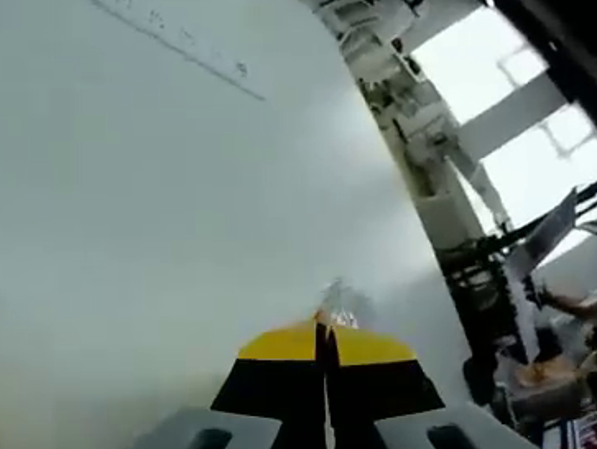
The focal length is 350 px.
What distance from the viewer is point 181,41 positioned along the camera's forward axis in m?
0.315

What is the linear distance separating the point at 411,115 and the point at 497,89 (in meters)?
1.445

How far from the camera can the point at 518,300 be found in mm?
712

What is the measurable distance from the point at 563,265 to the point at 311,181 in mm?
4503

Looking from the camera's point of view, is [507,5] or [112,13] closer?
[112,13]

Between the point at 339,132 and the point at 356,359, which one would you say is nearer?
the point at 356,359

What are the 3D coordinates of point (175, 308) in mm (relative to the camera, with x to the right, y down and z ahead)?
(-73, 52, 195)

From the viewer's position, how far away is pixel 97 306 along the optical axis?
15.6 centimetres

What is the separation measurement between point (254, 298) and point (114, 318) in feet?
0.362

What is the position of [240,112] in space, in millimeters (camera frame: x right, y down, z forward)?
(-62, -116, 350)

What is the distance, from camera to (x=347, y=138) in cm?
59.3

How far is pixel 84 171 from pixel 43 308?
87mm

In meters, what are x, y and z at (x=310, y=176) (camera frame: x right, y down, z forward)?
(0.014, -0.056, 0.409)

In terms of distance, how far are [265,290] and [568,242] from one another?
15.211 feet

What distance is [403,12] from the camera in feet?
9.153

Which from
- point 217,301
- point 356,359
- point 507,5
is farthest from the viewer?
point 507,5

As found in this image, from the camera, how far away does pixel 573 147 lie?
3.577 m

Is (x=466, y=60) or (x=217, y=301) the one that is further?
(x=466, y=60)

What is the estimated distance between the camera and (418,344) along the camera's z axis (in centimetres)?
42.9

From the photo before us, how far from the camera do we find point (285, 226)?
32.4 centimetres

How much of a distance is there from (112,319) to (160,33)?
0.897ft

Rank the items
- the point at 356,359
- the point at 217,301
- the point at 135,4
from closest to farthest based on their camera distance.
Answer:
1. the point at 356,359
2. the point at 217,301
3. the point at 135,4

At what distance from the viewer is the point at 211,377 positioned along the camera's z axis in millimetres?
190
